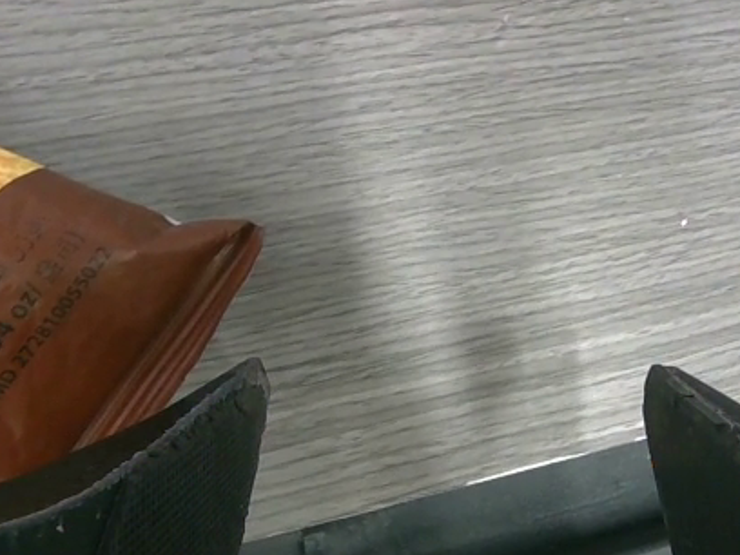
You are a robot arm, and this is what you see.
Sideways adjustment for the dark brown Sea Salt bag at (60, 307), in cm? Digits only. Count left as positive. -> +6.1
